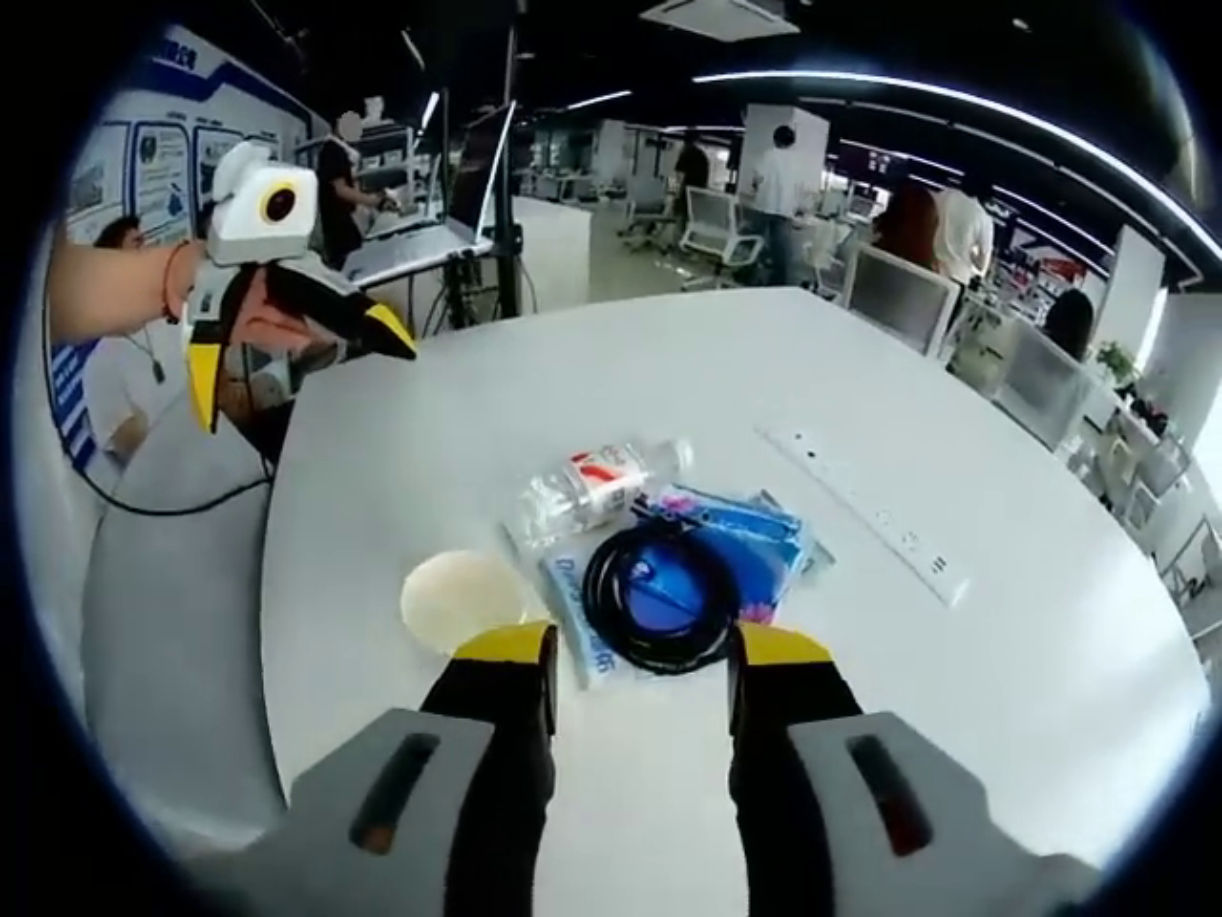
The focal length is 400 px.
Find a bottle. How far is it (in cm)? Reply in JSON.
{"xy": [575, 497], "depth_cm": 30.6}
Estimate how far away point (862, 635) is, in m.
0.261
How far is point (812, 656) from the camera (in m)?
0.075
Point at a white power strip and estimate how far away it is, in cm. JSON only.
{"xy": [799, 447], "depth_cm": 44.2}
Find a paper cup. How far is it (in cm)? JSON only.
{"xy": [464, 593], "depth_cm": 19.9}
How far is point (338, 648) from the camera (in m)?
0.220
